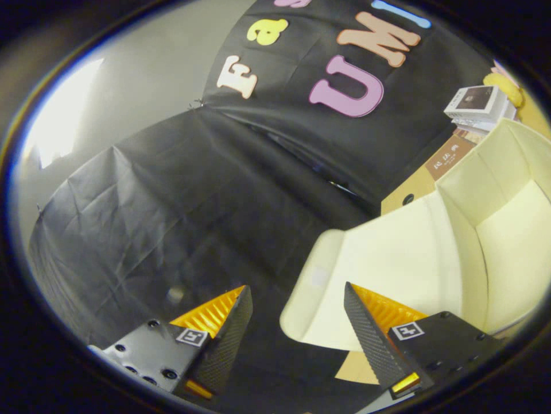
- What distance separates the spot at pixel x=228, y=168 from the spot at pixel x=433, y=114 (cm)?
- 98.1 cm
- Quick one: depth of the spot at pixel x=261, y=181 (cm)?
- About 81.5 cm from the camera.
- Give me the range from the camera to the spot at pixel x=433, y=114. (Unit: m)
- Around 0.499 m.
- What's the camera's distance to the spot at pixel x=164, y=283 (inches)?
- I'd estimate 19.6 in.
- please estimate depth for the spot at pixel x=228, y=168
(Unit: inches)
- Estimated at 32.1 in.
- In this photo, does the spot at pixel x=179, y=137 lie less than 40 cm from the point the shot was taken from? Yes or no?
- No
